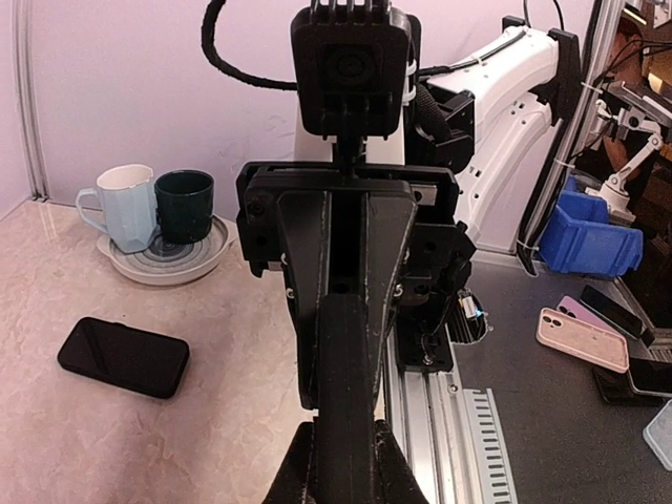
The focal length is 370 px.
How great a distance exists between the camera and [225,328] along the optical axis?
42.3cm

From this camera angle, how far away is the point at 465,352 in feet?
1.46

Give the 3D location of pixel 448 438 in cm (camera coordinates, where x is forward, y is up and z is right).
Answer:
(34.1, -19.3, 11.6)

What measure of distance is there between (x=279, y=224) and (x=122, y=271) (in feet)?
1.35

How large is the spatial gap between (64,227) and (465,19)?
73.2cm

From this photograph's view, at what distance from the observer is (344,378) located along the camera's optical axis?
7.8 centimetres

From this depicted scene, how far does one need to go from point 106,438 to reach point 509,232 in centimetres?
70.5

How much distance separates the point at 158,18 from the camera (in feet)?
1.52

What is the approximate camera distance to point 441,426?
354mm

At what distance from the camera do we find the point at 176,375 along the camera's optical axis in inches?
13.60

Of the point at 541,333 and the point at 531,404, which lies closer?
the point at 531,404

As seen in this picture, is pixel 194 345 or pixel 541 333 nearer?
pixel 194 345

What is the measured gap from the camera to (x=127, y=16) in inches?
17.99

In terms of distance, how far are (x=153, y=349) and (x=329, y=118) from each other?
348mm

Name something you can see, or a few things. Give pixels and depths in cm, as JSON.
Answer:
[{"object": "dark green mug", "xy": [186, 205], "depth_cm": 48.5}, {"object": "pale blue mug", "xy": [118, 207], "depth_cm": 42.4}, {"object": "black phone", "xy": [124, 357], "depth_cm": 34.5}, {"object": "case", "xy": [344, 357], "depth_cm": 8.3}, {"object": "metal rail", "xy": [436, 420], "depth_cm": 35.9}, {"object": "plate", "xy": [168, 265], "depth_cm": 47.9}]

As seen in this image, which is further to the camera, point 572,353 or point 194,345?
point 572,353

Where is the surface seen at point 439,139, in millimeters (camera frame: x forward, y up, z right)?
(228, 74, 67)

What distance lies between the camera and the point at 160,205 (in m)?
0.48
